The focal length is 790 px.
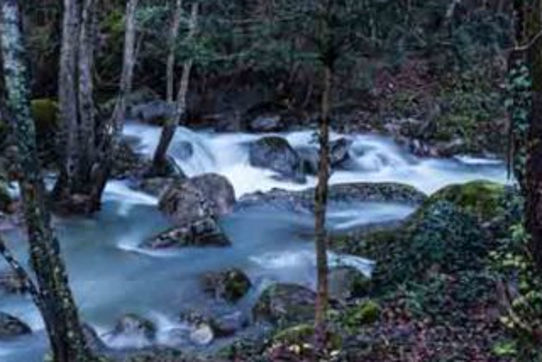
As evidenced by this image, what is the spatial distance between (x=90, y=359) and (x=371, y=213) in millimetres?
9121

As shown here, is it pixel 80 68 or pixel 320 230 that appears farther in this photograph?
pixel 80 68

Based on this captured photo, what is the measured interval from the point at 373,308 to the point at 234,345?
1.61 metres

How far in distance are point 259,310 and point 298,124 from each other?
1127cm

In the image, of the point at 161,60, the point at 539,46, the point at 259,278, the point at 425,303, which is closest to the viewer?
the point at 539,46

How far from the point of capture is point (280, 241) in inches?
540

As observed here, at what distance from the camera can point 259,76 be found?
68.5 feet

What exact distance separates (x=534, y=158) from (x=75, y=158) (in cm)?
1010

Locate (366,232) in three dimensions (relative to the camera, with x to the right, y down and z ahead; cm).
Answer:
(164, 89, 1402)

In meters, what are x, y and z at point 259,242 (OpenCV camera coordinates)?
(-0.20, 1.06, 13.62)

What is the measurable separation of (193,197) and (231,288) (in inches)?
159

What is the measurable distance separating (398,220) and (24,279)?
9407 millimetres

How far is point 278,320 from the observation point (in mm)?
9886

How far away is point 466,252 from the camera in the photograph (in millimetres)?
9823

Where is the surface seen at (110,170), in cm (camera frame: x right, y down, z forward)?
(-311, -21, 1504)

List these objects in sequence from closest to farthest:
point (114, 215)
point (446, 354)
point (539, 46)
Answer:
point (539, 46), point (446, 354), point (114, 215)

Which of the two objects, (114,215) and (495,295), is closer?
(495,295)

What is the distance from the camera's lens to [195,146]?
734 inches

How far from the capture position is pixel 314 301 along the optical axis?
10.3 metres

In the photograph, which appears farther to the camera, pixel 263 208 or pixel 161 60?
pixel 161 60

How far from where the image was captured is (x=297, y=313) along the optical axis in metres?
9.90

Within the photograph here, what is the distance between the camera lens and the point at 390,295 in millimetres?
9443

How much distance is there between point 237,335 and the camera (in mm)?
9904
